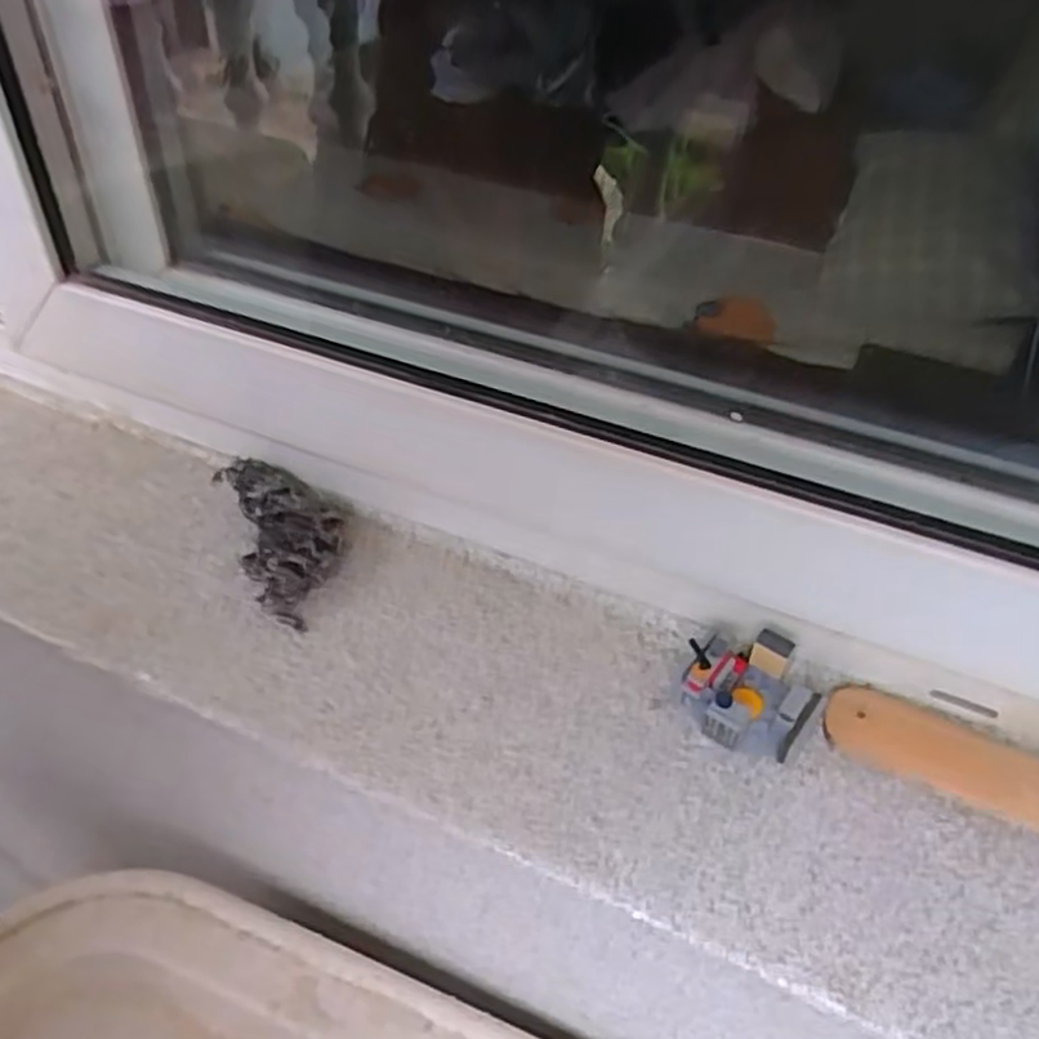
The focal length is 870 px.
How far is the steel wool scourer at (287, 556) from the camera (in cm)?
45.8
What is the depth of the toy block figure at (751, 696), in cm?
38.8
